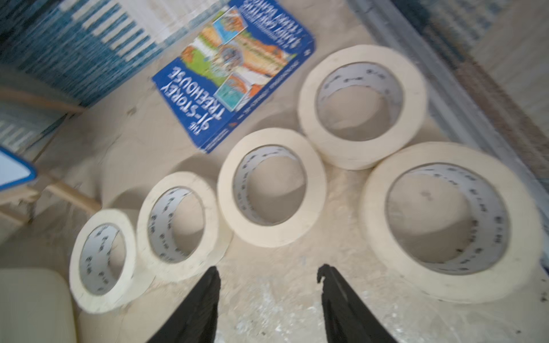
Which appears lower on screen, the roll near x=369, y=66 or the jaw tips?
The jaw tips.
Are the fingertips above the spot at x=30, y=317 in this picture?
Yes.
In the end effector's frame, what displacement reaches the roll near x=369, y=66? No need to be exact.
Right by 10 centimeters / up by 9 centimeters / forward by 16 centimeters.
